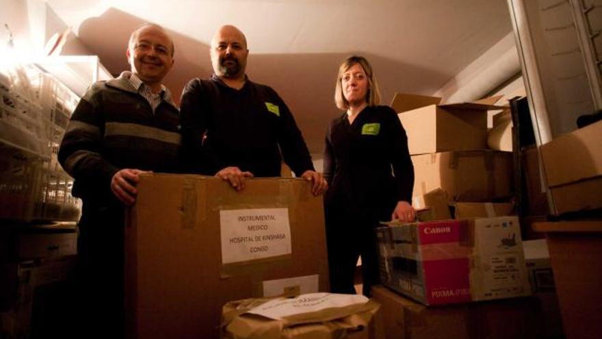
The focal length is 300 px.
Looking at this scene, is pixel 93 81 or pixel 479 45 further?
pixel 479 45

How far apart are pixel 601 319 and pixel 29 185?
1815 millimetres

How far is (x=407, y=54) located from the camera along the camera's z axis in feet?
8.34

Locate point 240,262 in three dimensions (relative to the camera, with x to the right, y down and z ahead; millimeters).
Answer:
(-158, 242, 787)

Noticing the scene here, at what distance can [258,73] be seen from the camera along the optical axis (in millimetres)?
2672

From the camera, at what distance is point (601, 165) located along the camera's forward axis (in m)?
0.85

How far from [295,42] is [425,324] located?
203 cm

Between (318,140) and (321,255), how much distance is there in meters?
3.77

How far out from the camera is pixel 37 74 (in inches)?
51.3

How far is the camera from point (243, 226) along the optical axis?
0.80 m

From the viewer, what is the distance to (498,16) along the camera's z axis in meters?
2.14

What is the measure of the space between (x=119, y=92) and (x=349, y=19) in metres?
1.55

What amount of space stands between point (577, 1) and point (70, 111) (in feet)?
7.36

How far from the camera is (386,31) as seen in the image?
86.8 inches

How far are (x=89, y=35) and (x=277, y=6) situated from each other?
1287 mm

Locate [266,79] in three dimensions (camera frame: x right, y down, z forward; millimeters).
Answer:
(-319, -828, 2793)

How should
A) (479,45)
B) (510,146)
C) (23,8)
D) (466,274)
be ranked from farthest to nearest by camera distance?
(479,45), (510,146), (23,8), (466,274)

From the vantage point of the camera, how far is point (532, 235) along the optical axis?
5.49 feet

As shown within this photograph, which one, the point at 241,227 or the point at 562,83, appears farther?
the point at 562,83

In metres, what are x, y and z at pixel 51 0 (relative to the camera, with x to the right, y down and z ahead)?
(-1.40, -0.95, 1.70)

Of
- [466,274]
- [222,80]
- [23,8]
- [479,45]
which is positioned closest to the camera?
[466,274]

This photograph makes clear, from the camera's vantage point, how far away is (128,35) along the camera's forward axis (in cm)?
205

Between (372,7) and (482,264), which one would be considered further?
(372,7)
